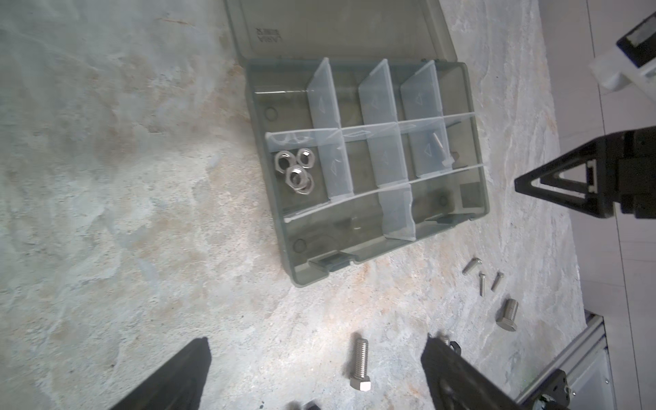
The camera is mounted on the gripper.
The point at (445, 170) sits 11.4 inches from the camera.
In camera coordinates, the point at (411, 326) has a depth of 13.0 inches.
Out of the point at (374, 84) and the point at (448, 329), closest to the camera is the point at (374, 84).
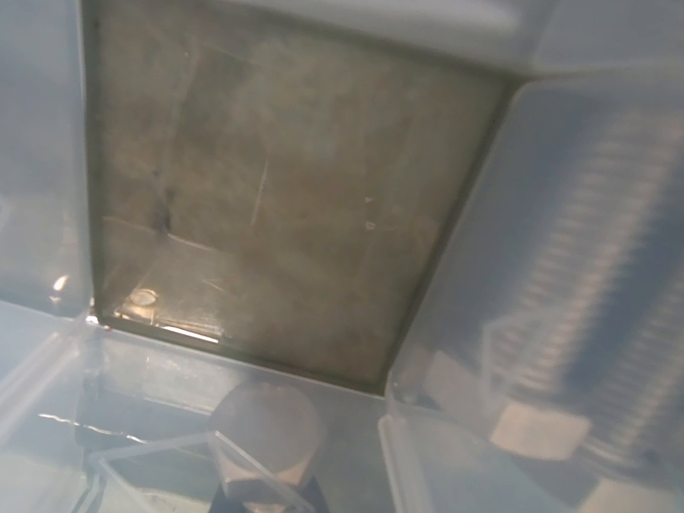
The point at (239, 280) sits 2.8 inches from the camera.
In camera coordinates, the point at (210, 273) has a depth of 2.8 inches.
